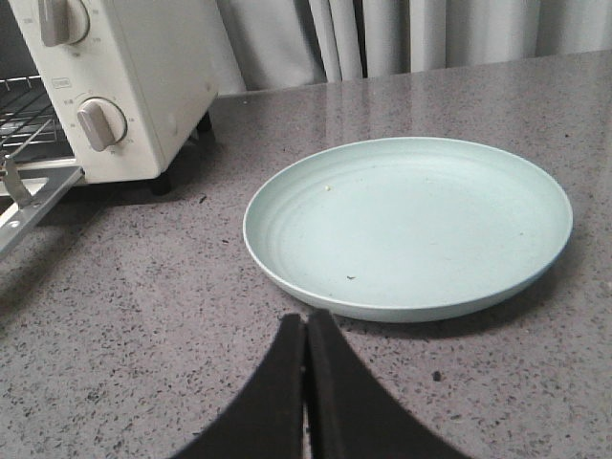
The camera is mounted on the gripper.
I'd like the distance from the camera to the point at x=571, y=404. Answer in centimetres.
Depth: 19.8cm.

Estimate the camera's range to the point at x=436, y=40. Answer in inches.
It's roughly 24.0in from the lens.

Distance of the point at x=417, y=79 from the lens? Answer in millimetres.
About 589mm from the camera.

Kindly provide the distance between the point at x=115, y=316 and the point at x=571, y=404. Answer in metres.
Around 0.244m, point to point.

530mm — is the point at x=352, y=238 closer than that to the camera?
yes

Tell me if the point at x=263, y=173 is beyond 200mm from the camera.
yes

